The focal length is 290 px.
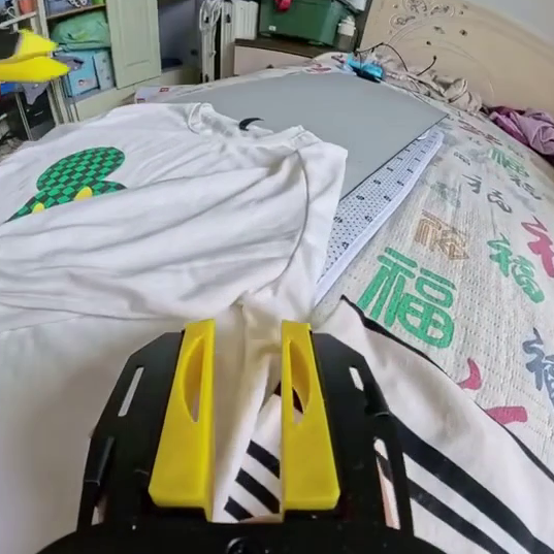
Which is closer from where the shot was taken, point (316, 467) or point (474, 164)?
point (316, 467)

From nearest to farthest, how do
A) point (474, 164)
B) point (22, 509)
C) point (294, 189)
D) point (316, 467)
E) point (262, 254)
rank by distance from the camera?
1. point (316, 467)
2. point (22, 509)
3. point (262, 254)
4. point (294, 189)
5. point (474, 164)

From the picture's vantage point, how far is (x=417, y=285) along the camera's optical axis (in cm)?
32.4

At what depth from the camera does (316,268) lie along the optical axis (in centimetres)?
28.8

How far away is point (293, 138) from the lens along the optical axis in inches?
19.27

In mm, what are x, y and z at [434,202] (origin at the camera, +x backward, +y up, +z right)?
(-470, 137, 275)

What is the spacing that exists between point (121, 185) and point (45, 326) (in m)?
0.237

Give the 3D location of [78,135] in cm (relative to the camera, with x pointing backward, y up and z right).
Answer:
(-49.1, 31.5, -39.8)

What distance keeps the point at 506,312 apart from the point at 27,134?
2.671 meters

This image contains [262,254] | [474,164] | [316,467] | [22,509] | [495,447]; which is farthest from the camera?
[474,164]

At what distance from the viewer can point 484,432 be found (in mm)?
170

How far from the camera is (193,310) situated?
23.2 cm

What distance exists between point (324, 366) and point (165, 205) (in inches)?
11.77

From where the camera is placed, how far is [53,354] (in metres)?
0.192

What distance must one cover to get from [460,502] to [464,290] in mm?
254

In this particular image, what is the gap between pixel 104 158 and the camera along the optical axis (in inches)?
16.65

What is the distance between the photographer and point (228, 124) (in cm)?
53.3

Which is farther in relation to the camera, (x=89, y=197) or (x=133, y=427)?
(x=89, y=197)

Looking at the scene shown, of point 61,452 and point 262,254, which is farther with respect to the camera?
point 262,254

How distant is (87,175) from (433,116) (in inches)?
46.83

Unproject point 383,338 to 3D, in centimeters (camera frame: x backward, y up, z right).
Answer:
(-22.5, -4.8, 8.7)

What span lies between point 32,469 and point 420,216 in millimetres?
552

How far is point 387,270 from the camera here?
0.334 m
